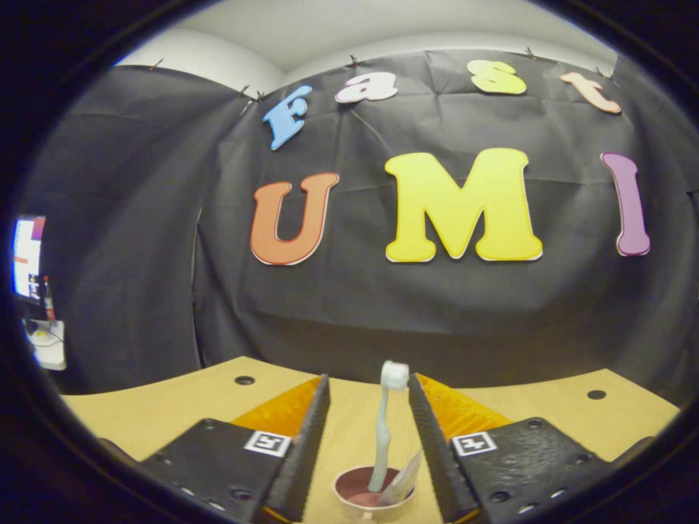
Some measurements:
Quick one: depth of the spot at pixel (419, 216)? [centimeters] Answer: The spot at pixel (419, 216) sits about 55.2 cm away.
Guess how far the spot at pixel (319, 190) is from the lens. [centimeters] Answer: Depth: 69.6 cm.
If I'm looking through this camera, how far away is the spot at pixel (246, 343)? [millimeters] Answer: Depth: 741 mm.
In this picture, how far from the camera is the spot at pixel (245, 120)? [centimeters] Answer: Roughly 88.1 cm from the viewpoint.
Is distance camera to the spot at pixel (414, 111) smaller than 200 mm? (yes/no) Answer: No.
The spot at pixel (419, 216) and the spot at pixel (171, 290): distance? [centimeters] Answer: About 85.4 cm.
